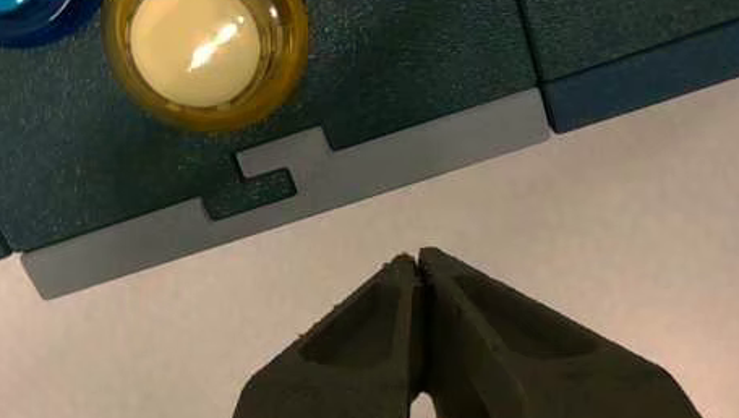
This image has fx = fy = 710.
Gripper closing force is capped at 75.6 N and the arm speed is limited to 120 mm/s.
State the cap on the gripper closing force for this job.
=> 75.6 N
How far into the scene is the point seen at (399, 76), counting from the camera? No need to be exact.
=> 121 millimeters, roughly.
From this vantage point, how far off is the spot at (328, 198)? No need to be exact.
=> The camera is 130 millimeters from the spot at (328, 198).
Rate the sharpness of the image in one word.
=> Soft
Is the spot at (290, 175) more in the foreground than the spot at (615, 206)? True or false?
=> True
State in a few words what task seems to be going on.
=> Possibly approaching a board with round parts
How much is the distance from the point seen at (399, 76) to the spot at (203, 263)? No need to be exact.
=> Approximately 133 millimeters.
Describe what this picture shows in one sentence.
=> A dark two-fingered gripper points at a pale surface, near dark green panels with a grey interlocking edge piece, a round amber-rimmed object with a cream centre, and part of a blue object in the corner.
